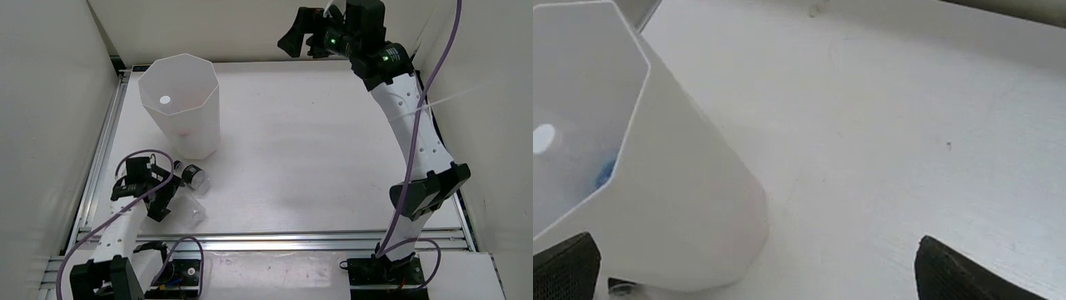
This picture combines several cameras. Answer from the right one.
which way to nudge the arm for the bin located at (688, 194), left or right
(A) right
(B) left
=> B
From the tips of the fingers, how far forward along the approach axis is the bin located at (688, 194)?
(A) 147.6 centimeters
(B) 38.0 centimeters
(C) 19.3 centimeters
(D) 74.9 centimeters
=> C
